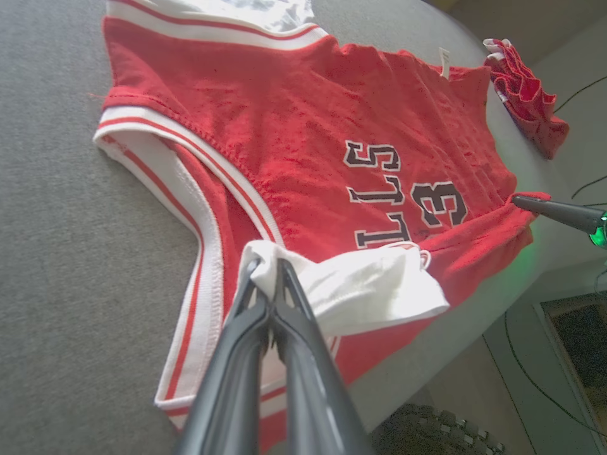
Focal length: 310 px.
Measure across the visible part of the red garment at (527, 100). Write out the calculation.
Actual size ≈ 17.9 cm
Edge pixels: (490, 57), (563, 142)
Size in the image = √((563 - 490)² + (142 - 57)²) = 112 px
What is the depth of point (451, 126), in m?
0.327
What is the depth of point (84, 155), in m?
0.143
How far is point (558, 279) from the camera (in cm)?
72.9
